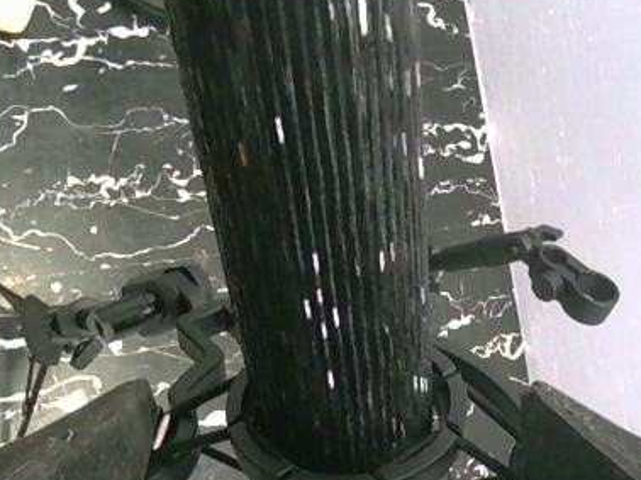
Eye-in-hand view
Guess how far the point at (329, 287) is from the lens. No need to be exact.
The camera is 109 millimeters from the point at (329, 287).
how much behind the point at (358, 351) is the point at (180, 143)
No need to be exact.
I'd say 411 millimeters.
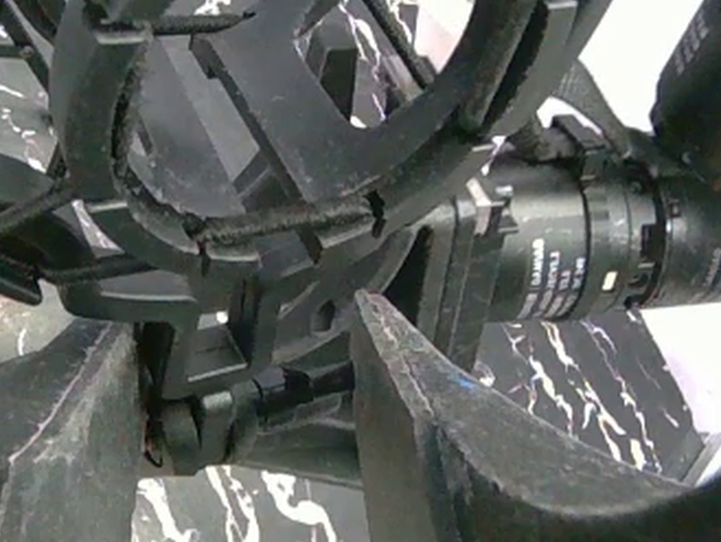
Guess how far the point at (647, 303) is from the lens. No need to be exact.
The camera is 273 millimeters from the point at (647, 303).
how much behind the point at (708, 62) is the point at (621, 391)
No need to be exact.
I'd say 510 millimeters.
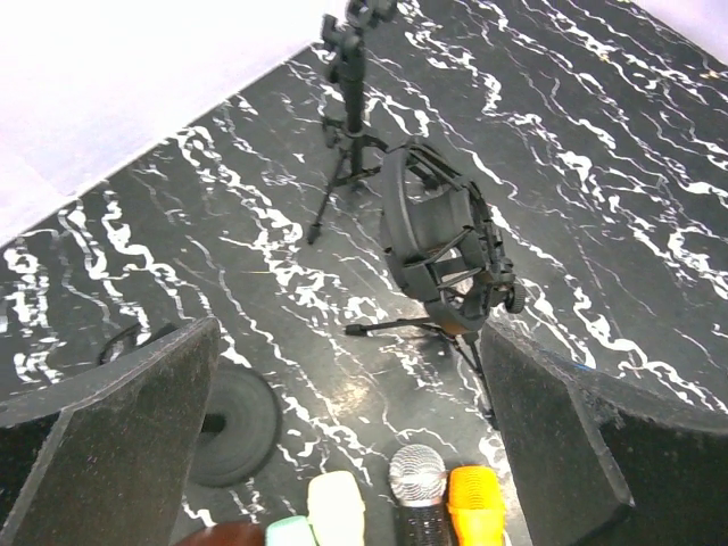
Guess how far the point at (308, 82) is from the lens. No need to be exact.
The camera is 575 millimeters from the point at (308, 82).
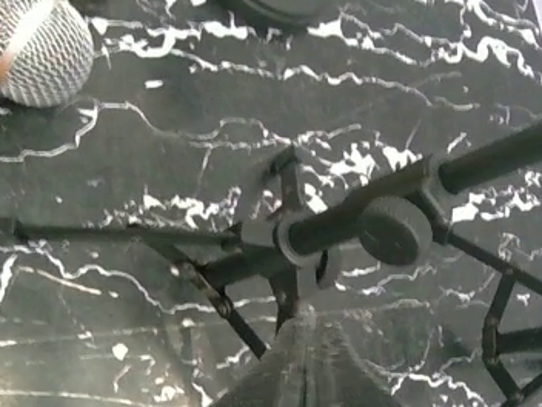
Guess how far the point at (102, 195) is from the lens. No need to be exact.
The camera is 299 millimeters from the point at (102, 195).
